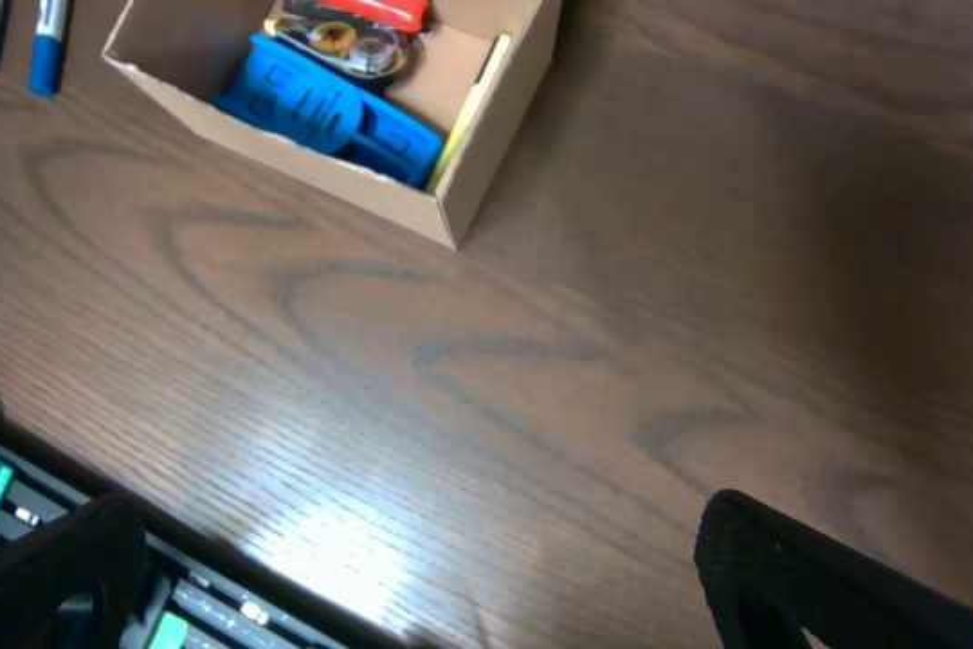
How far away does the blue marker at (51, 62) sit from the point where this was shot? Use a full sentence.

The estimated depth of the blue marker at (51, 62) from the camera is 15.6 inches.

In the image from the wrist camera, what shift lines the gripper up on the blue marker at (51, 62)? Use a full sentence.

The horizontal and vertical correction to target the blue marker at (51, 62) is 9.9 inches left and 2.7 inches up.

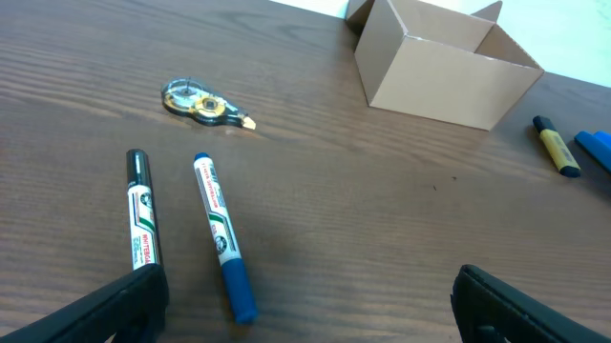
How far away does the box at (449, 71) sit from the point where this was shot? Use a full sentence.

The estimated depth of the box from the camera is 14.3 inches.

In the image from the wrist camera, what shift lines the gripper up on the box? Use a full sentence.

The horizontal and vertical correction to target the box is 6.5 inches right and 0.7 inches up.

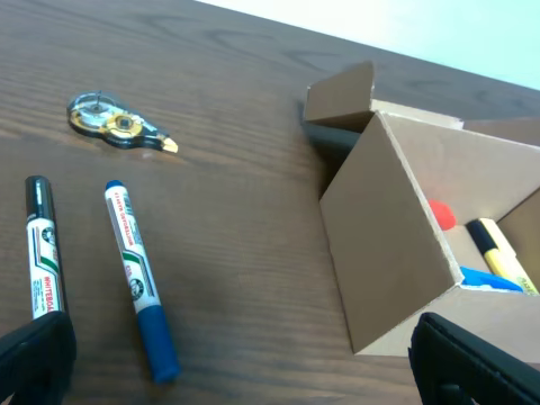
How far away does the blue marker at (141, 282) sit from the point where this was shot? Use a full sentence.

The estimated depth of the blue marker at (141, 282) from the camera is 8.5 inches.

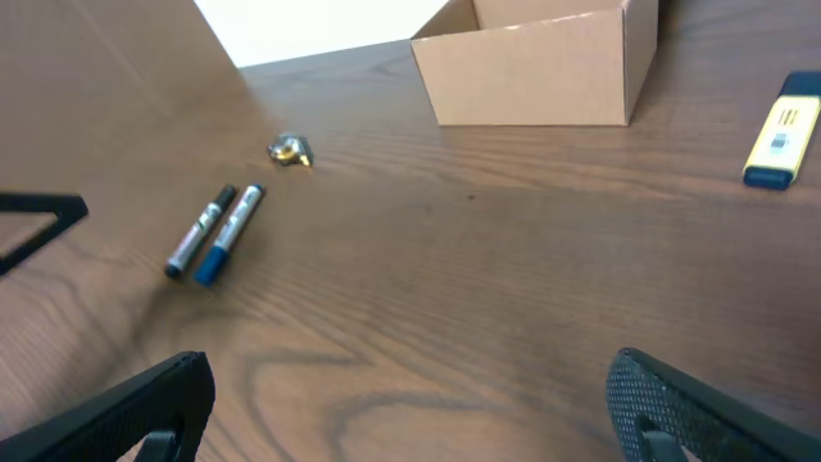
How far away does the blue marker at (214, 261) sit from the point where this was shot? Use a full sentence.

The estimated depth of the blue marker at (214, 261) from the camera is 16.2 inches.

